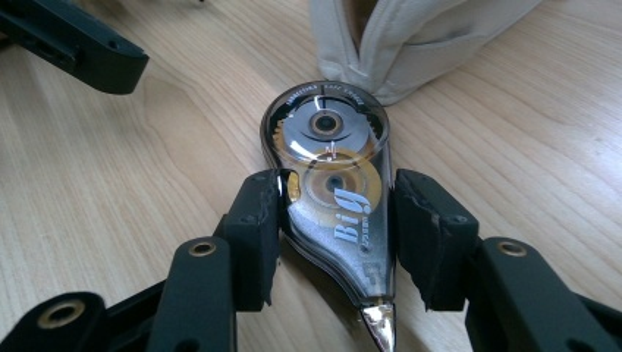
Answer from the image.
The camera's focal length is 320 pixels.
**how far away is the surface at (454, 81) from the surface at (549, 55)
I need it in millimeters. Tell me briefly.**
Looks like 56 millimeters.

**how far away is the surface at (549, 55) from the camera in this shot
I need it in millimeters. Tell me briefly.**
Roughly 163 millimeters from the viewpoint.

**Give me the depth of the correction tape roller seen at (333, 182). I need it in millimeters. Answer in a sentence.**
The depth is 90 millimeters.

